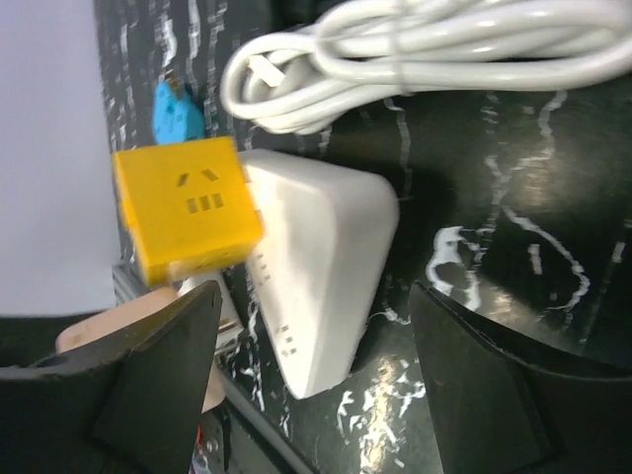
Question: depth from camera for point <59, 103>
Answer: about 53.8cm

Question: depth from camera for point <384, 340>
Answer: about 20.3cm

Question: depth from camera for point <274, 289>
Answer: about 20.2cm

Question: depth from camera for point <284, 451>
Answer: about 31.2cm

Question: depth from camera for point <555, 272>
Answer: about 13.5cm

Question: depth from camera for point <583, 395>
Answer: about 5.1cm

